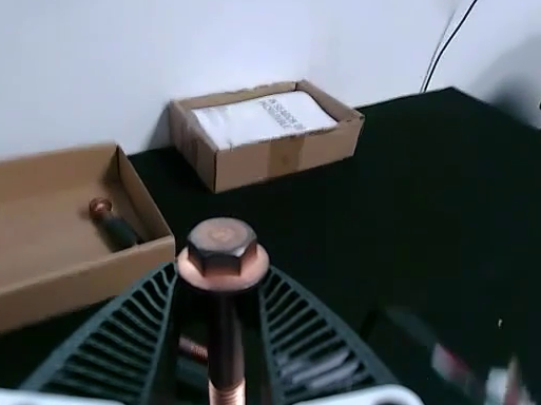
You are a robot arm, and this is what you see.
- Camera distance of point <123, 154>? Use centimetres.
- 43.1 cm from the camera.
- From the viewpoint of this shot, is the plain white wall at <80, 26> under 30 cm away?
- nope
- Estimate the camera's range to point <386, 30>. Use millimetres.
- Its depth is about 614 mm.
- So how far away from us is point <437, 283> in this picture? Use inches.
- Estimated at 15.8 in.
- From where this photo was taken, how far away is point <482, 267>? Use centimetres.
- Estimated at 42.3 cm.
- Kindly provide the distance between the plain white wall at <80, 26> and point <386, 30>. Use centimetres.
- Looks like 38.1 cm.
